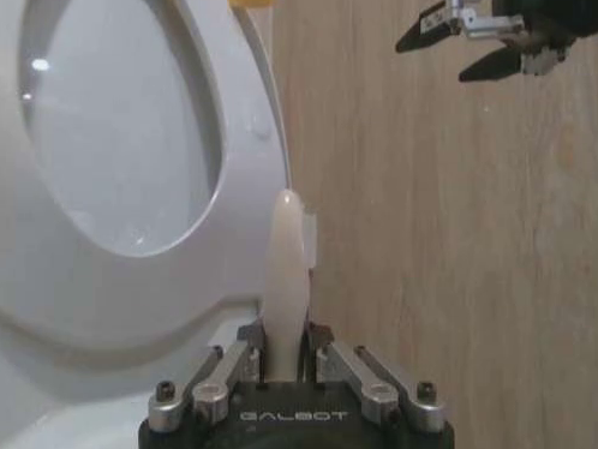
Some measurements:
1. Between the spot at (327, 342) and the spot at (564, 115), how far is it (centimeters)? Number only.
54.2
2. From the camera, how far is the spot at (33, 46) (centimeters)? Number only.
36.6
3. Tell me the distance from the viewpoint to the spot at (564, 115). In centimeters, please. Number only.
55.2
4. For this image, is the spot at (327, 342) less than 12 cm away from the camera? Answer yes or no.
no
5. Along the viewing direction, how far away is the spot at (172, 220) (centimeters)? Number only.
43.1
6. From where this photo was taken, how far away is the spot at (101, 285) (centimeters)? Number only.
32.0
